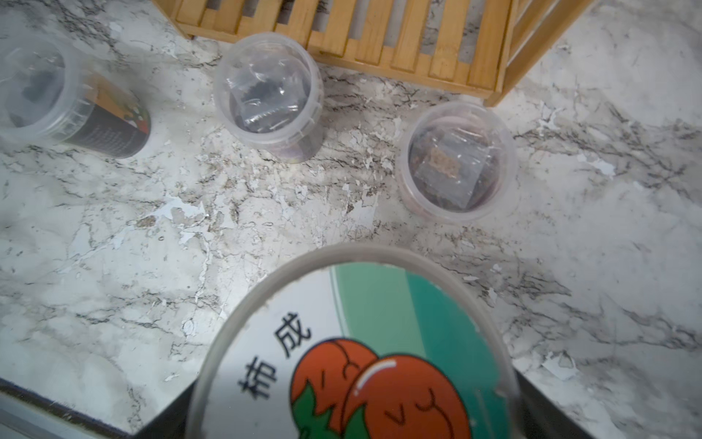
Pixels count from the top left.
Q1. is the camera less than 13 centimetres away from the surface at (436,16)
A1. no

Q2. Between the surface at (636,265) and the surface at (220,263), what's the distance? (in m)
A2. 0.339 metres

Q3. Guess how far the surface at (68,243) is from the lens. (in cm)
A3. 21.5 centimetres

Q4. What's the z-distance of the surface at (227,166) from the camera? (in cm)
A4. 21.7 centimetres

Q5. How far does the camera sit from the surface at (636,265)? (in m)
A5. 0.196 metres

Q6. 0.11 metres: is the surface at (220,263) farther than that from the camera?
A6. yes

